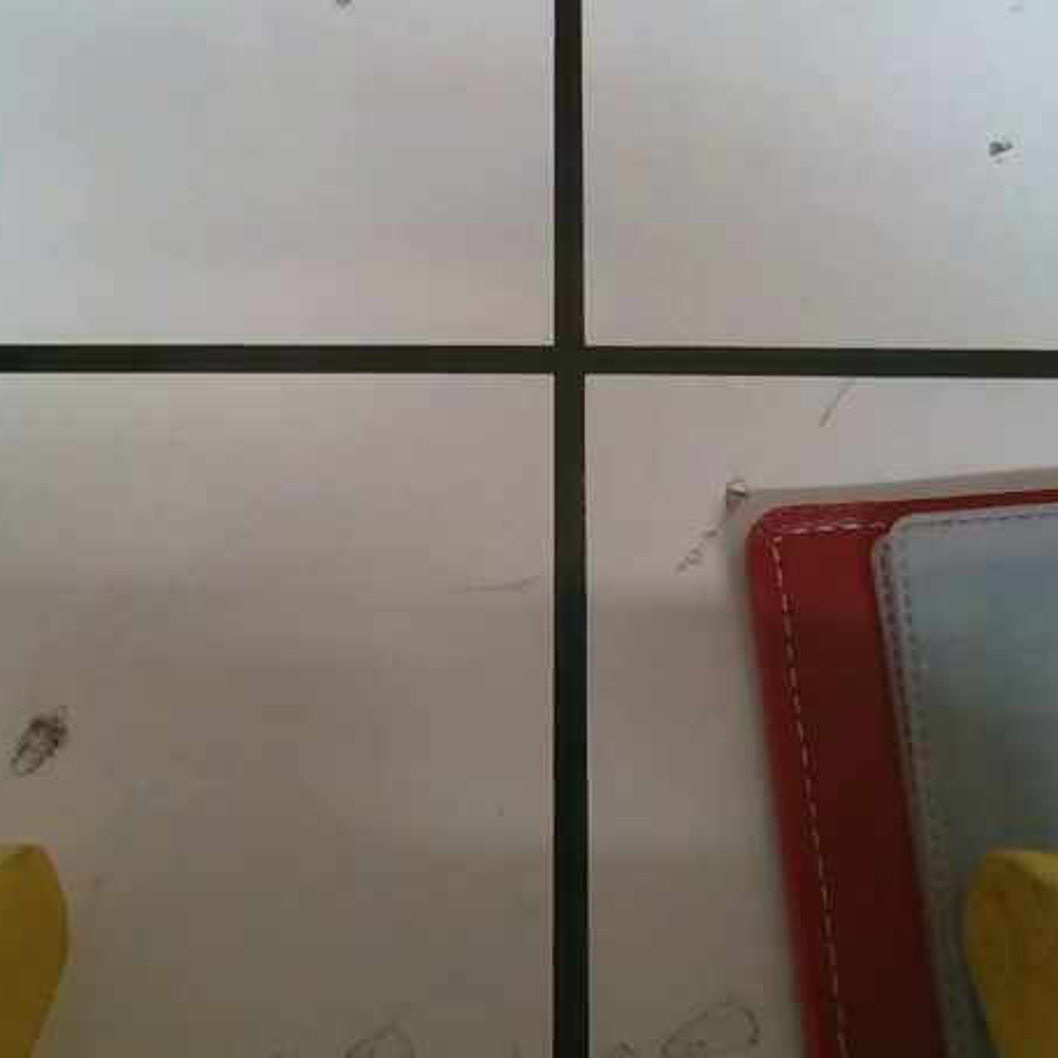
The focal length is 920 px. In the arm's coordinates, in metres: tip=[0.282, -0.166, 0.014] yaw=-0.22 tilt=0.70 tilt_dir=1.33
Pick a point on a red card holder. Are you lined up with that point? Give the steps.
Red card holder: at (871, 1019)
Where the gripper would land if lowered straight down: (511, 886)
Offset right in the picture ≈ 0.039 m
Offset up in the picture ≈ -0.014 m
Picture right, in the arm's axes = (cos(yaw), sin(yaw)) = (cos(-0.22), sin(-0.22)) = (0.976, -0.218)
Picture up, in the arm's axes = (-sin(yaw), cos(yaw)) = (0.218, 0.976)
Move = offset right × picture right + offset up × picture up = 0.039 × (0.976, -0.218) + (-0.014) × (0.218, 0.976) = (0.035, -0.022) m
Goal = tip + move = (0.282, -0.166) + (0.035, -0.022) = (0.317, -0.188) m
Length of the move = √(0.035² + (-0.022)²) = 0.041 m
Lined up (within 0.02 m)? 0.041 ≥ 0.02, so no
